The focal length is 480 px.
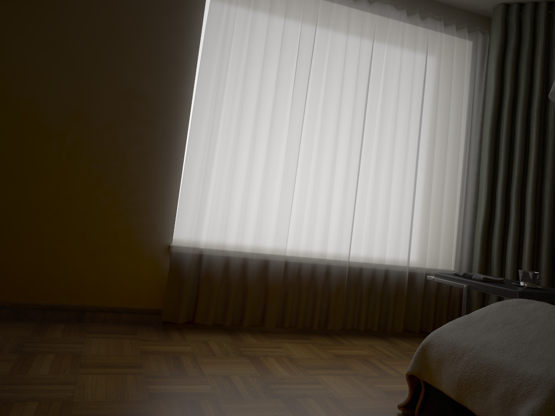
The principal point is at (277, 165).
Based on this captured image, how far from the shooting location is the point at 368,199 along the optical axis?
328 cm

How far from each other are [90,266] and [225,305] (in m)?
0.82

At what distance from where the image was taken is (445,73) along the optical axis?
11.6ft

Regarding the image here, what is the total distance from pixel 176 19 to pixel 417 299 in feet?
8.08

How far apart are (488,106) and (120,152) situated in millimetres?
2609

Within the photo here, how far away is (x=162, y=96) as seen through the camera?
2920mm

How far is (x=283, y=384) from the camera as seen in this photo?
2.12m

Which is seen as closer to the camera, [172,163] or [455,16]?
[172,163]

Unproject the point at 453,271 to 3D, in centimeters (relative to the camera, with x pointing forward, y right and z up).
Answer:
(348, 128, -77)

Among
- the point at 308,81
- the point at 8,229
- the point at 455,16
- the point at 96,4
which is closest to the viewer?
the point at 8,229

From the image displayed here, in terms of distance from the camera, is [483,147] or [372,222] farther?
[483,147]

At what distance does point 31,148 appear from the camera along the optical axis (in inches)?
105

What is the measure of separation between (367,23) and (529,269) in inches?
78.9

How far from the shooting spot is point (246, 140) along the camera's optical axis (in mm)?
3008

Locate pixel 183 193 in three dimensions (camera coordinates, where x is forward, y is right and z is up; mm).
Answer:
(2850, -560, -171)

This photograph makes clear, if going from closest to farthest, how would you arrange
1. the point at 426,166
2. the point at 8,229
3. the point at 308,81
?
the point at 8,229, the point at 308,81, the point at 426,166

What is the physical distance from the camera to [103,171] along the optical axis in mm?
2786

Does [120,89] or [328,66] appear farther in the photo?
[328,66]

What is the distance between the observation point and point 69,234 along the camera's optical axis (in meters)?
2.71

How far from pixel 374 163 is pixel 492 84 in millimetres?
1106

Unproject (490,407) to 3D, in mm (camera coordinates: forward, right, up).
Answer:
(1493, 665, -756)

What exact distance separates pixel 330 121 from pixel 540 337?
6.20ft

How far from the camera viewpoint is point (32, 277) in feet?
8.65
